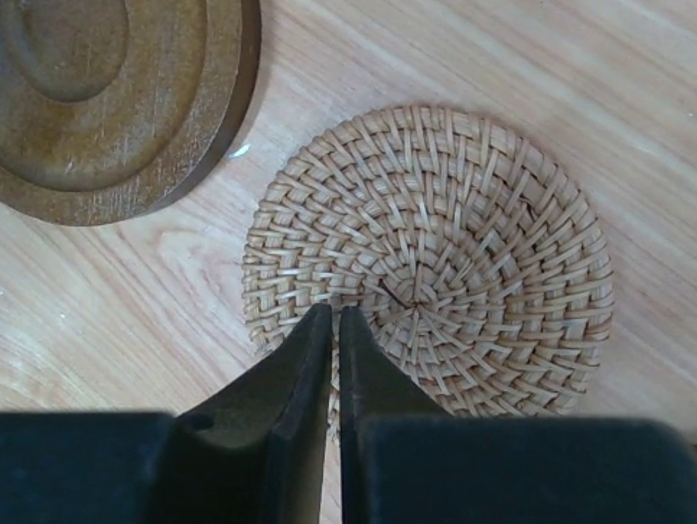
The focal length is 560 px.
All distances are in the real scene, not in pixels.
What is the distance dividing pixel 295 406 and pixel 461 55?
94 mm

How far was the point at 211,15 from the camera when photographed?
13.6 centimetres

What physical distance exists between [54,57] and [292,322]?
0.100 m

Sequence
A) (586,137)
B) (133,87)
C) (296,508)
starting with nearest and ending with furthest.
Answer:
(296,508), (586,137), (133,87)

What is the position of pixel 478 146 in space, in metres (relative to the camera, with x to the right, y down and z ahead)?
(0.031, -0.028, 0.132)

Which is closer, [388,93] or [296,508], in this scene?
[296,508]

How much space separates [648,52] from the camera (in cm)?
12.2

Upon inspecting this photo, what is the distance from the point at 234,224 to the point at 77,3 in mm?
74

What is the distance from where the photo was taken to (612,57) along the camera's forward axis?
0.407 ft

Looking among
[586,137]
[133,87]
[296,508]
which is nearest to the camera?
[296,508]

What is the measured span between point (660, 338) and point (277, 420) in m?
0.105

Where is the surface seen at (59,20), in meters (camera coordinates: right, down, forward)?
(-0.080, -0.067, 0.154)

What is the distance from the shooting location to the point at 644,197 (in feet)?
0.424

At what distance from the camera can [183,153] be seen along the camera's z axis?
0.483 feet

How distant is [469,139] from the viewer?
0.133 meters

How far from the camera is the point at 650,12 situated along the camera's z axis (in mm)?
120

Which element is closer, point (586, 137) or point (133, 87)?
point (586, 137)

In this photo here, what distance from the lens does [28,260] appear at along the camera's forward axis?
186mm

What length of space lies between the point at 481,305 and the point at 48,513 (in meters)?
0.120

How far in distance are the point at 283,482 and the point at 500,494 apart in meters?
0.026

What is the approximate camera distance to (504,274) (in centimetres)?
13.7

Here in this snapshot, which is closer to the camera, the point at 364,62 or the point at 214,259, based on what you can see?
the point at 364,62

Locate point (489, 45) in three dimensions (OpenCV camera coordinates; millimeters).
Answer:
(34, -51, 131)
